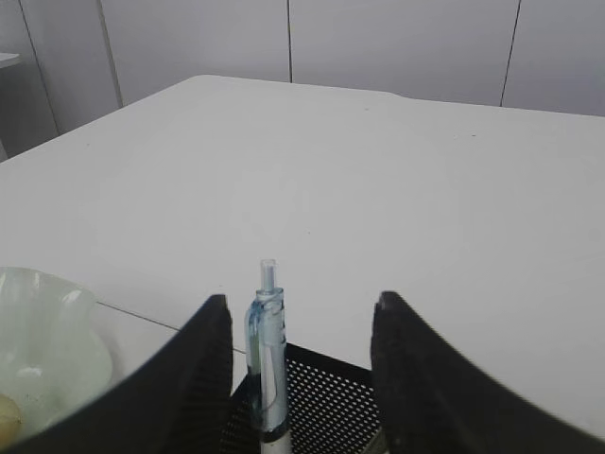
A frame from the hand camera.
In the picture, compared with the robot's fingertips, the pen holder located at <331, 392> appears lower.
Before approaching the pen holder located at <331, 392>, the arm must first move 0.5 inches right and 2.7 inches down.
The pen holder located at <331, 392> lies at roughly 7.3 inches from the camera.
